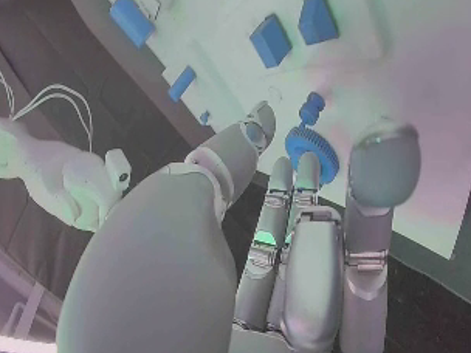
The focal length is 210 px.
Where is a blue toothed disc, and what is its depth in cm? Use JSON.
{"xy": [301, 140], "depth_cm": 18.1}
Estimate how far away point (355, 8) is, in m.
0.071
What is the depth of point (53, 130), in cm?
93.6
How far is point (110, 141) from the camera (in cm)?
114.4
